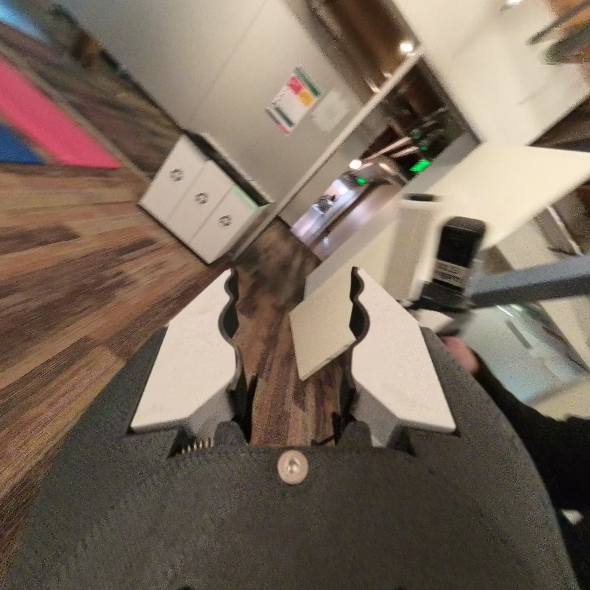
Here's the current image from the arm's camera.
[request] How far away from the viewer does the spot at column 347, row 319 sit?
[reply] The camera is 2.12 metres from the spot at column 347, row 319.
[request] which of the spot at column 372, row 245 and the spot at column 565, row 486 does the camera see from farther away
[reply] I think the spot at column 372, row 245.
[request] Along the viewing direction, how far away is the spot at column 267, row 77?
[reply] Close to 2.10 metres.
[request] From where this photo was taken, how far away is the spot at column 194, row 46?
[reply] I'd say 2.06 metres.
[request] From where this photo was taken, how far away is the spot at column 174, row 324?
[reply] About 0.09 metres from the camera.
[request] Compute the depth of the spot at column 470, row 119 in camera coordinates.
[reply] 2.04 metres from the camera.
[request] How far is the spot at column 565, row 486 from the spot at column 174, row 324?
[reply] It's about 0.51 metres.
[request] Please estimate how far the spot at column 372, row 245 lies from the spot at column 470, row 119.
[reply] My estimate is 1.24 metres.
